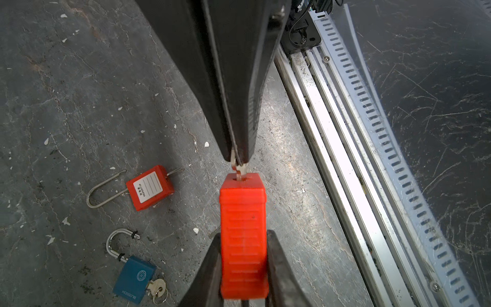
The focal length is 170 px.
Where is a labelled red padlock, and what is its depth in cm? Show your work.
Position in the image: (243, 194)
Edges: (220, 237), (266, 236)
Span in the image = √((266 - 220)² + (237 - 236)²) = 46 px
Real span ≈ 1.9 cm
Distance = focal length · real span / span in the image = 170 · 1.9 / 46 = 7.0 cm
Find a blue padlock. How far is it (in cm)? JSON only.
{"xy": [137, 273], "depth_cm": 20.6}
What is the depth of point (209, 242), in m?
0.23
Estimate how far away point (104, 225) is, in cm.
22.7
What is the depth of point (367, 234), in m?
0.25
